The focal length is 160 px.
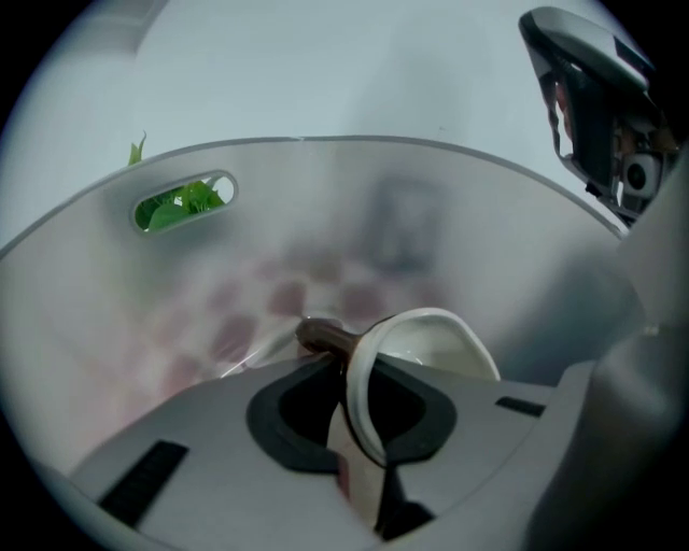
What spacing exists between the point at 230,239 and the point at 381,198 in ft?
1.129

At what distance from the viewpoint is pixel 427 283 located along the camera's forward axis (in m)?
0.344

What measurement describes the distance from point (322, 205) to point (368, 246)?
0.147m

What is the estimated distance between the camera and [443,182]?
0.991 ft

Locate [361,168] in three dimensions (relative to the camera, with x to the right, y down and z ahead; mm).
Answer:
(36, -226, 313)

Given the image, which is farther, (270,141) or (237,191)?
(237,191)

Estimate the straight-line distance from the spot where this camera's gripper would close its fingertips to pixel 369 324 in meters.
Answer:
0.149

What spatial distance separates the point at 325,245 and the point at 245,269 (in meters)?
0.181

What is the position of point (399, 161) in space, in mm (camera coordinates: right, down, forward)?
(117, -236, 294)

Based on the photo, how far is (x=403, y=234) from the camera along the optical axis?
0.355 meters

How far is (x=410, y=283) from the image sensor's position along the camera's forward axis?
0.337 metres

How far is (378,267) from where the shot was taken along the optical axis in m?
0.370

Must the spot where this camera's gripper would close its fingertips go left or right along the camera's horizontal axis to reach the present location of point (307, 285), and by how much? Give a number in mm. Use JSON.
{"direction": "left", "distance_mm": 80}

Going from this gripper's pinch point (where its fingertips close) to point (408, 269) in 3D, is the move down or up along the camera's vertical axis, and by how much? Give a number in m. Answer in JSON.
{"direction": "up", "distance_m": 0.063}

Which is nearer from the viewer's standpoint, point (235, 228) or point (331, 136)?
point (331, 136)

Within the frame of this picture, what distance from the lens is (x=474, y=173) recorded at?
0.914ft

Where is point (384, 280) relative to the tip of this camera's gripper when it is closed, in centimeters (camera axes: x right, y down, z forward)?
(7.7, -3.9, 22.7)

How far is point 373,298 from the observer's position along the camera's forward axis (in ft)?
0.967

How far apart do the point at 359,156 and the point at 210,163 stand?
1.268 feet

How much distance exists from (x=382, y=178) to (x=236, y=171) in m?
0.358

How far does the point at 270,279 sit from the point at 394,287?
0.829ft

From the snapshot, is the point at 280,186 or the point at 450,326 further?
the point at 280,186

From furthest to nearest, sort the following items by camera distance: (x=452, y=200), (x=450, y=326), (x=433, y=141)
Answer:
(x=452, y=200), (x=433, y=141), (x=450, y=326)

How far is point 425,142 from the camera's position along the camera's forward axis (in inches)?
10.31

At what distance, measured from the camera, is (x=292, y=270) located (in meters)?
0.342

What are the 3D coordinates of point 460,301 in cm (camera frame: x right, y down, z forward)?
(27.3, 6.7, 33.4)

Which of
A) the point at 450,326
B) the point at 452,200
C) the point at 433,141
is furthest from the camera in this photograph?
the point at 452,200
